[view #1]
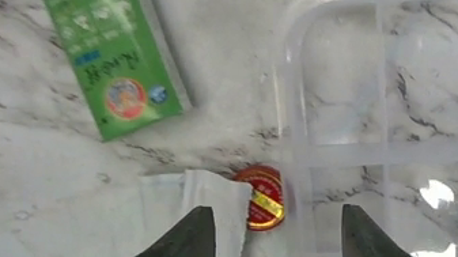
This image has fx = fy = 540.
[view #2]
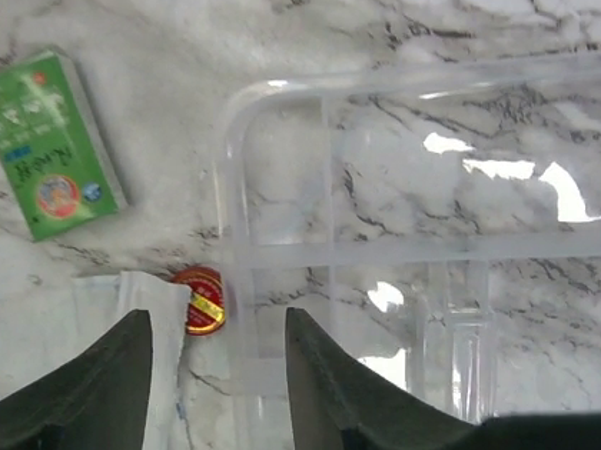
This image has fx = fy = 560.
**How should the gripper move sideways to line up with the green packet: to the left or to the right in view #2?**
left

